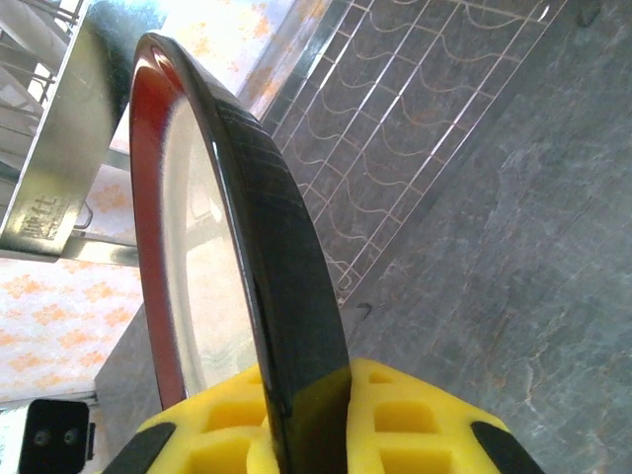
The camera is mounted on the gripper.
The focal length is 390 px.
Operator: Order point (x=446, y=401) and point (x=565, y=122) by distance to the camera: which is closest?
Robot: Point (x=446, y=401).
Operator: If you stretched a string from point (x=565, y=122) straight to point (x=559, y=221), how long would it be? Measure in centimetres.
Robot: 9.6 cm.
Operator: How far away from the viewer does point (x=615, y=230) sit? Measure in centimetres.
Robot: 32.7 cm.
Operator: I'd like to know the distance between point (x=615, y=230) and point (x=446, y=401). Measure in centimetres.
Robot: 34.6 cm.
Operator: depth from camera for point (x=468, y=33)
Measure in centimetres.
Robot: 39.9 cm.
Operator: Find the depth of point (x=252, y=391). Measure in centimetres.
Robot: 7.4 cm.
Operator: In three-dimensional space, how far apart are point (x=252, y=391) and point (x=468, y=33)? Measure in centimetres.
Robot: 43.8 cm.
